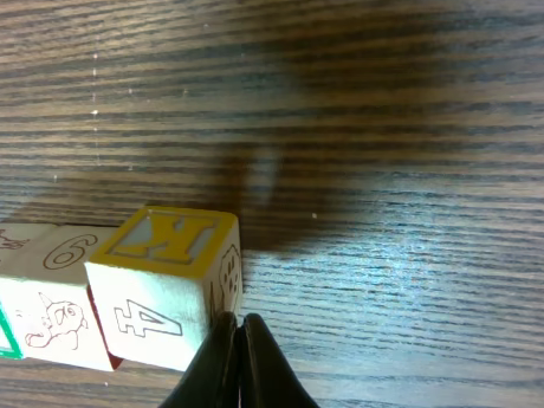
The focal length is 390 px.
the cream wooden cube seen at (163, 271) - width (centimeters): 3.9
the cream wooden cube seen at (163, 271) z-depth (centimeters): 8.5
